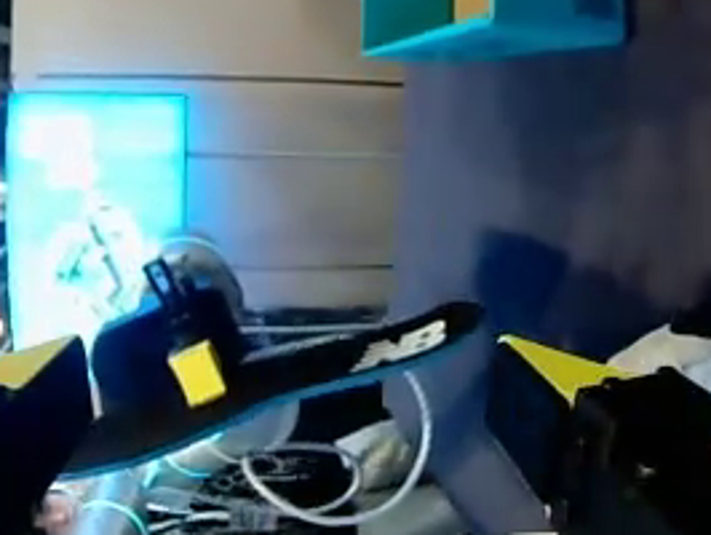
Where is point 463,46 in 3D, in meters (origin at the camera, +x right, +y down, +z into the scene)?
(0.114, -0.218, 0.531)

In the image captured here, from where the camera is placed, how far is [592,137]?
49.1 cm

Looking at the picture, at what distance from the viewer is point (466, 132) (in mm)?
745

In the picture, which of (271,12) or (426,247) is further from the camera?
(271,12)

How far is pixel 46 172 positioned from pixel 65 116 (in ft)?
0.677

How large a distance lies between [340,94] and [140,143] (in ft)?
2.589

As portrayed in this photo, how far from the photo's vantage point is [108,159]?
1.756m

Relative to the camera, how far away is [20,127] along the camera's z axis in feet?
5.342

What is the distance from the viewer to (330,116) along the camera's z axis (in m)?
2.111

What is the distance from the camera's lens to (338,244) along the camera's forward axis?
7.566 feet

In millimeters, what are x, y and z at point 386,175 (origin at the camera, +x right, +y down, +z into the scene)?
(126, -371, 2263)

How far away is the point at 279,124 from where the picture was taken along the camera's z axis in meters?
2.067

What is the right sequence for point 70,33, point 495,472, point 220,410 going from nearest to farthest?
1. point 220,410
2. point 495,472
3. point 70,33

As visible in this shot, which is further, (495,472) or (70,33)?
(70,33)

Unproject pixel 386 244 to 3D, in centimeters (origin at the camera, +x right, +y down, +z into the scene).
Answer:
(12.9, -9.4, 237.0)

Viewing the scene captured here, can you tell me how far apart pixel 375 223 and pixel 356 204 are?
0.386 ft

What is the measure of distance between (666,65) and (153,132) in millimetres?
1722

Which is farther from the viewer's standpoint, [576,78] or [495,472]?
[495,472]

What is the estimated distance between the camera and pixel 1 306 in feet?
17.963

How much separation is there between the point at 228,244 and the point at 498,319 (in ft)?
5.368

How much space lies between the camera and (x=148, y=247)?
1.861 metres

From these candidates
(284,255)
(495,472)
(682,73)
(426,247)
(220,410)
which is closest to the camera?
(220,410)

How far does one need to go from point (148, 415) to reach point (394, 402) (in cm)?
85.3
